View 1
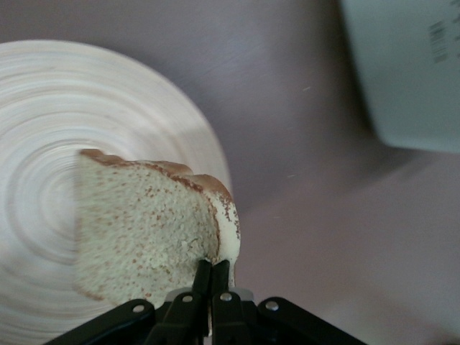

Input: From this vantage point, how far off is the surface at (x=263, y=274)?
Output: About 36.8 centimeters from the camera.
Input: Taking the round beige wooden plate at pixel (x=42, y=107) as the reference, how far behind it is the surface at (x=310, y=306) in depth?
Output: Looks like 14.7 centimeters.
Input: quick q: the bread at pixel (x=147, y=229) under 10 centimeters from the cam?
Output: no
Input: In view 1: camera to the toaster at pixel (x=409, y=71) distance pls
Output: Roughly 26.9 centimeters.
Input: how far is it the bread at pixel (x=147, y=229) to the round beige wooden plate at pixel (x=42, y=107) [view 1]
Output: Estimated: 17.3 centimeters.
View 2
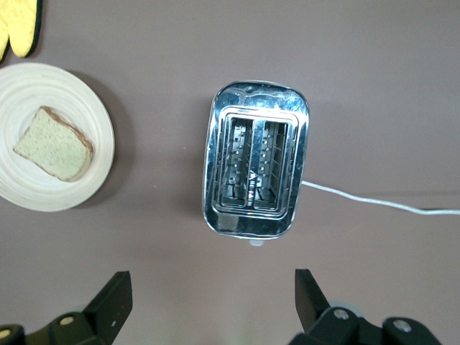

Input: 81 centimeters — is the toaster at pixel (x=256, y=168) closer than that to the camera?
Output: yes
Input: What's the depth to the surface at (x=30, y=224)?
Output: About 63.8 centimeters.
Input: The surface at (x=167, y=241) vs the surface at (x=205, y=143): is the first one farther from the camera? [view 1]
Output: no
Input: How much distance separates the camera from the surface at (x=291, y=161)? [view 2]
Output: Roughly 43.3 centimeters.
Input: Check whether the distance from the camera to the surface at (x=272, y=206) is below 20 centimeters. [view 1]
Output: no
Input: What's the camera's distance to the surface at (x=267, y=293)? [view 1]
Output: Depth: 37.4 centimeters.
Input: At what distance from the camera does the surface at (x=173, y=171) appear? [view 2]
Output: Somewhere near 61.6 centimeters.
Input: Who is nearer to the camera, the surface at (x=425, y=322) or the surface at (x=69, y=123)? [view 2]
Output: The surface at (x=69, y=123), by the look of it.
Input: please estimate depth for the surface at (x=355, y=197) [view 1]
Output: The camera is 38.6 centimeters from the surface at (x=355, y=197).
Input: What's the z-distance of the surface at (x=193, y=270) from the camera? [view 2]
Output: About 65.4 centimeters.
